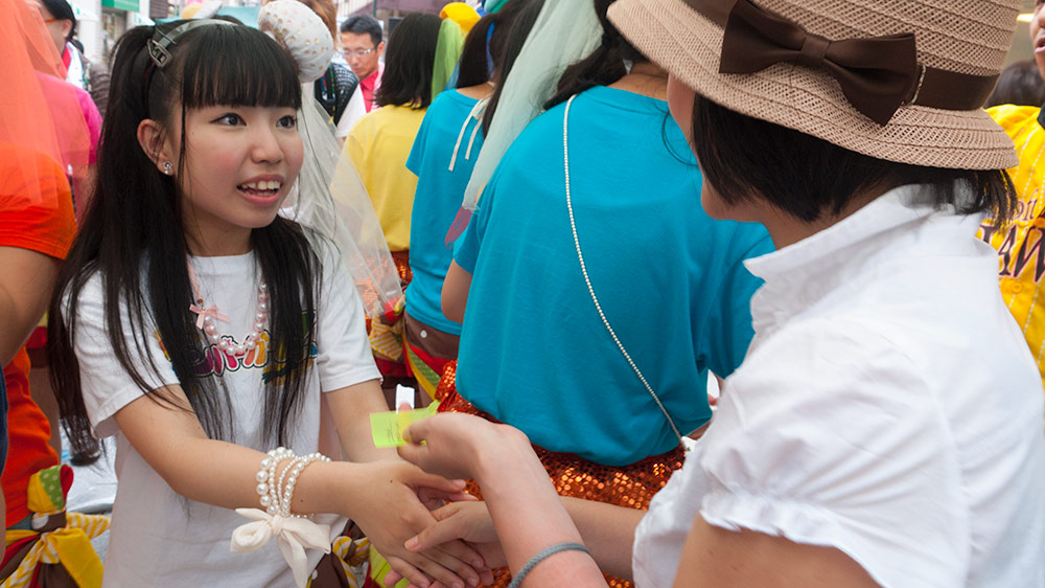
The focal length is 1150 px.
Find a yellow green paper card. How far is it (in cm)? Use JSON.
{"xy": [396, 424], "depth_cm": 112.8}
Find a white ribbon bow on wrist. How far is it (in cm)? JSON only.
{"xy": [285, 537], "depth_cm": 117.7}
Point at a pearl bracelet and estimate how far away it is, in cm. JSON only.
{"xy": [284, 481], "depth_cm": 118.8}
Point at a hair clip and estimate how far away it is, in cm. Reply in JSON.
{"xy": [171, 39], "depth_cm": 130.2}
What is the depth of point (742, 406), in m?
0.79
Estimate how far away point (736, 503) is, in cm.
77.6
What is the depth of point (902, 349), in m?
0.75
